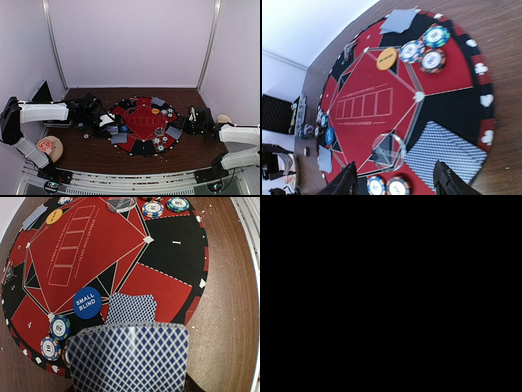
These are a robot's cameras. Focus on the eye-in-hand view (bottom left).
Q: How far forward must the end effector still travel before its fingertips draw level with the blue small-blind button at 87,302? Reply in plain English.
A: To be level with the blue small-blind button at 87,302, the gripper must still advance 110 mm.
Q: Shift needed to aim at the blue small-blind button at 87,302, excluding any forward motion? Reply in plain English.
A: To point right at the blue small-blind button at 87,302, I need to shift 71 mm to the left and 2 mm up.
